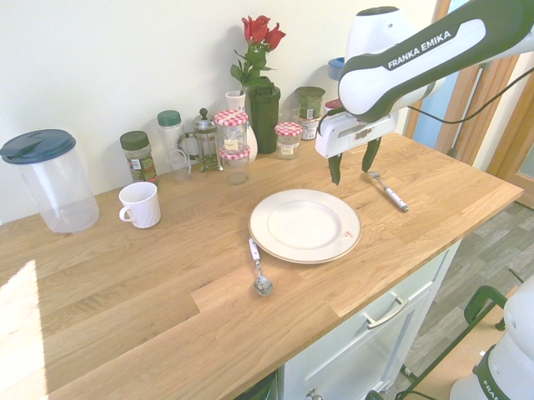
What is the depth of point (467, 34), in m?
0.349
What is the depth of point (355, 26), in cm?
53.6
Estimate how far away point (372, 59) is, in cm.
44.4
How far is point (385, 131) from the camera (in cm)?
69.9
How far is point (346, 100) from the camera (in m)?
0.493
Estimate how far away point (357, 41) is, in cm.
53.9
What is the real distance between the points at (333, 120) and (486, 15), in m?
0.310
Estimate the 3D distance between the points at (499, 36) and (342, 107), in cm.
30.6
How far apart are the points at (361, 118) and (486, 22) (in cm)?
19.3
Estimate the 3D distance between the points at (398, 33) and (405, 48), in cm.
12.8
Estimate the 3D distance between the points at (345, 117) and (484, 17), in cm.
30.6
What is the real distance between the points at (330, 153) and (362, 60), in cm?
22.4
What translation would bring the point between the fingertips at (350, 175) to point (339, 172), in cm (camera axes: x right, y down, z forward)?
-3.7, -0.2, -4.6
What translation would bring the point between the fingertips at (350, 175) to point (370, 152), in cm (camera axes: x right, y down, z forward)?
3.6, -4.9, -2.8
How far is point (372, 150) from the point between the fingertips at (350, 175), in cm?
7.5
